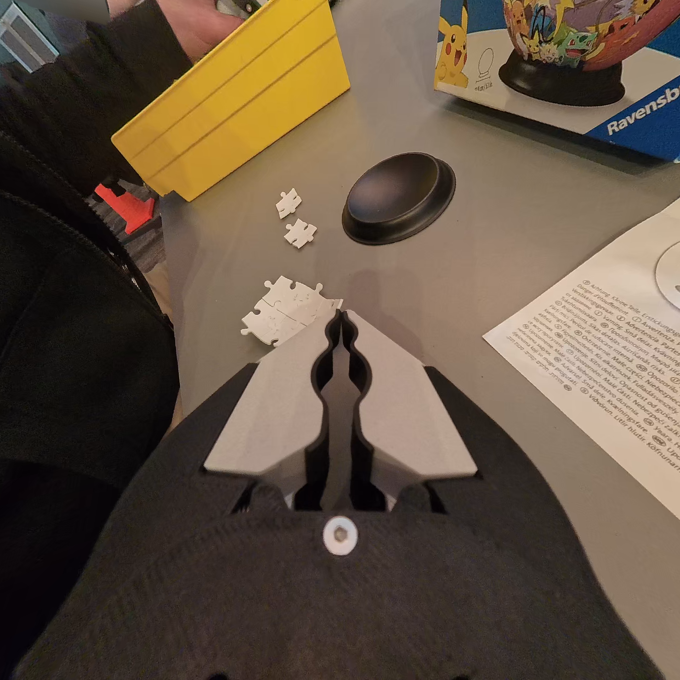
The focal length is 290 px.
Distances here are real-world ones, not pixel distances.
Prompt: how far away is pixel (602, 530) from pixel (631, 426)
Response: 4.1 cm

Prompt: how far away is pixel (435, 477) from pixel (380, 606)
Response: 2.8 cm

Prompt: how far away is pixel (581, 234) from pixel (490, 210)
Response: 5.3 cm

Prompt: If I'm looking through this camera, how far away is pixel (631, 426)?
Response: 11.3 cm

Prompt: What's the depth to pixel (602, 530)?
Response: 10.4 cm

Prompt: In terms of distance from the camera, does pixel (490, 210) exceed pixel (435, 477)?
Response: yes

